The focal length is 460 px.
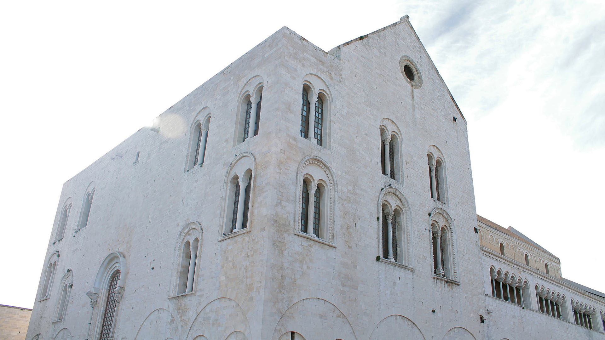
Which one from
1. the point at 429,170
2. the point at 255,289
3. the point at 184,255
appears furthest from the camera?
the point at 429,170

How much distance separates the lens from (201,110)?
67.5 feet

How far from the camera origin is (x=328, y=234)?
15422mm

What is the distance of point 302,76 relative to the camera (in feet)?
54.9

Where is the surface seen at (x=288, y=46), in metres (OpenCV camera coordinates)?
(-0.49, -4.43, 16.61)

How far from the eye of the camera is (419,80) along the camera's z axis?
23109 mm

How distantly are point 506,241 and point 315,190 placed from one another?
22196mm

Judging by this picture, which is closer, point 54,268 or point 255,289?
point 255,289

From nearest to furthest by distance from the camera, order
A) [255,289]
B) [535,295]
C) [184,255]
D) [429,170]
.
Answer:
[255,289] → [184,255] → [429,170] → [535,295]

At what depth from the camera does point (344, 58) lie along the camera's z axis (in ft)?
62.0

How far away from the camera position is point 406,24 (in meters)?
23.6

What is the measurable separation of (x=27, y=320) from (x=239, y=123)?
94.7ft

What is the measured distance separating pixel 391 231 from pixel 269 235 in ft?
20.4

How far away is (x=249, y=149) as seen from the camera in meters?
16.1

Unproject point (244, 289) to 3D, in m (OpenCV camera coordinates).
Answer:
(-1.72, 3.55, 13.81)

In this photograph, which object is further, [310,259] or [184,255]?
[184,255]

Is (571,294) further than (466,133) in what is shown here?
Yes

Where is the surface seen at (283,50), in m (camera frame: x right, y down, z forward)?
(-0.66, -4.22, 16.38)

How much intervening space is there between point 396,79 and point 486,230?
1487 cm

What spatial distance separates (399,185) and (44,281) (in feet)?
79.1

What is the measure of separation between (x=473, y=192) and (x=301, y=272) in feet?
41.8

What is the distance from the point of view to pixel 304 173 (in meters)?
15.5

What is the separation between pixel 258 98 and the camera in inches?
681
